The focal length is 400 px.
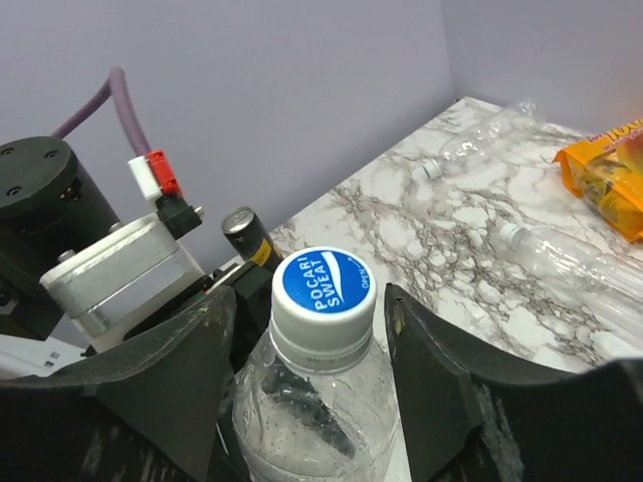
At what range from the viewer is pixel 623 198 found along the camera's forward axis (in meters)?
0.479

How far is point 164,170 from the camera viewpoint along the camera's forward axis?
15.9cm

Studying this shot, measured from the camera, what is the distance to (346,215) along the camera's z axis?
72.7 centimetres

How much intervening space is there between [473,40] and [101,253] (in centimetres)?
80.2

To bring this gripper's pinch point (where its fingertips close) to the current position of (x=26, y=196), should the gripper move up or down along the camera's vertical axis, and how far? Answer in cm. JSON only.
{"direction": "up", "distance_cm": 4.1}

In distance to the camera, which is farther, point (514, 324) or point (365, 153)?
point (365, 153)

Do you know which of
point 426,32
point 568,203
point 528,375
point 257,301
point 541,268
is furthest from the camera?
point 426,32

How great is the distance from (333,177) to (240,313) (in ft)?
2.110

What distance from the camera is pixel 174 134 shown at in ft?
2.064

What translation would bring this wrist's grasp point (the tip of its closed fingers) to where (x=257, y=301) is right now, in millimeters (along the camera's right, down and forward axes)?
(-28, 10, 51)

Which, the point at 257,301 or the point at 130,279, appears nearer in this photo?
the point at 130,279

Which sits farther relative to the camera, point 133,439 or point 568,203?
point 568,203

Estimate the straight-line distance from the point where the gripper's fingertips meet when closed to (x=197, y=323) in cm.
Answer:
5.0

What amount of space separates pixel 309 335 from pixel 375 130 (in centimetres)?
75.9

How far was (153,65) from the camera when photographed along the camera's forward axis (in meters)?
0.568

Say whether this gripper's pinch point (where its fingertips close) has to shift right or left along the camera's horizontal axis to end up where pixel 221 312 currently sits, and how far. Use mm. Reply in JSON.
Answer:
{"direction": "left", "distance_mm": 29}

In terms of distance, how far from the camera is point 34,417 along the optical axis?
1.93 inches

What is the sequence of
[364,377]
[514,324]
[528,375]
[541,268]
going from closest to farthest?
[528,375], [364,377], [514,324], [541,268]

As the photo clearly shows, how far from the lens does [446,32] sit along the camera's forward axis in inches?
30.94

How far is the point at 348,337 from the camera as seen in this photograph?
118 mm

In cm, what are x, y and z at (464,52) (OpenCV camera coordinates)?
(28.0, -38.0, 78.0)

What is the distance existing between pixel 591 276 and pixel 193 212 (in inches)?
19.93

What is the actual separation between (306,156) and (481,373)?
73.1cm

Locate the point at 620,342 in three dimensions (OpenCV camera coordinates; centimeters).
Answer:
(32.4, 10.9, 42.6)

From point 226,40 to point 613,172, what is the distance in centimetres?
57.5

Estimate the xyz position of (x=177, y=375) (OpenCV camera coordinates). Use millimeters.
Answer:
(-35, 31, 94)

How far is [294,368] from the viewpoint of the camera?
129 millimetres
